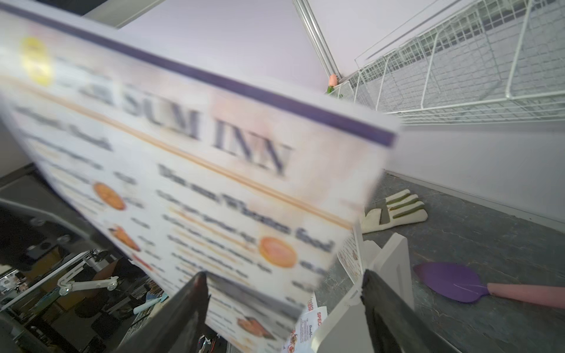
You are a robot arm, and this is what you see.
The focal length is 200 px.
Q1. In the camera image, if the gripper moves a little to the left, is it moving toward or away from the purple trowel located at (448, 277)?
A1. away from

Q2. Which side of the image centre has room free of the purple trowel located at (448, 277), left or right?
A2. left

